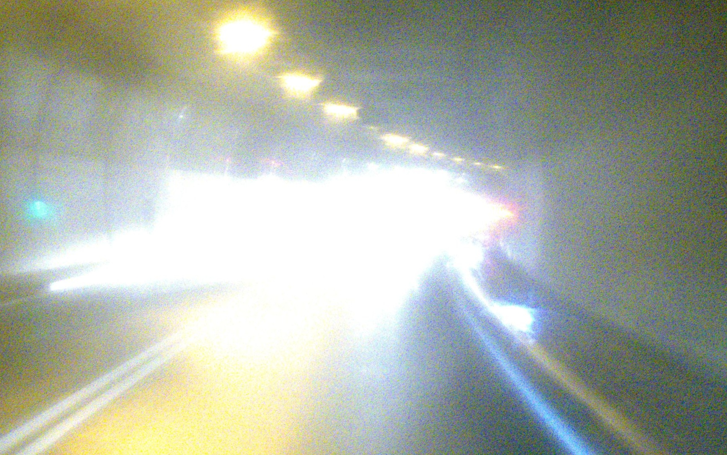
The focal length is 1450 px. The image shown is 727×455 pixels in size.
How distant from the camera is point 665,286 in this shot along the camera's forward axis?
1514 cm

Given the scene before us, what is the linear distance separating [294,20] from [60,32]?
455 cm

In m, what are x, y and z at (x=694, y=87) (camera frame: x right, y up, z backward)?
(3.20, 1.34, -14.06)

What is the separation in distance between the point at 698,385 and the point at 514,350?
172 inches

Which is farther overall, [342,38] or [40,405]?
[342,38]

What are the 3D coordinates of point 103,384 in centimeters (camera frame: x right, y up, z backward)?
(-215, -129, -1202)

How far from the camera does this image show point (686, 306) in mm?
13645

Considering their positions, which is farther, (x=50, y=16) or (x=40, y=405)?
(x=50, y=16)

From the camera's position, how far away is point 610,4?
17.9 meters

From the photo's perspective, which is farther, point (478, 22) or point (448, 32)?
point (448, 32)

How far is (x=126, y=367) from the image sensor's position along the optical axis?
13258 mm

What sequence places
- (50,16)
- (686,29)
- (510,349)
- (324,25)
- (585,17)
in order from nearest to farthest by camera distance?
(686,29) → (510,349) → (585,17) → (50,16) → (324,25)

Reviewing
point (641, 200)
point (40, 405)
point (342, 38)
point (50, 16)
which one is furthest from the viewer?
point (342, 38)

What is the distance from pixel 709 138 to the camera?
13.2m

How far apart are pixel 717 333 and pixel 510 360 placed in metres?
2.63

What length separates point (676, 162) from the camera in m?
15.0

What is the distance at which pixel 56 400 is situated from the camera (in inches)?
408

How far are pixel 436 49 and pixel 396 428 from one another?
2315 centimetres

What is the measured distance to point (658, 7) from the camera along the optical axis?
15.0 metres

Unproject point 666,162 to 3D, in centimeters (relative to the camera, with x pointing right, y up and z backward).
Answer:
(324, 69, -1557)

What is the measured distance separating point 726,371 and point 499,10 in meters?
15.0

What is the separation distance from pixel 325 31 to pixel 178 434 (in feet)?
66.3

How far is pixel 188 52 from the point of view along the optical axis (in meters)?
33.0
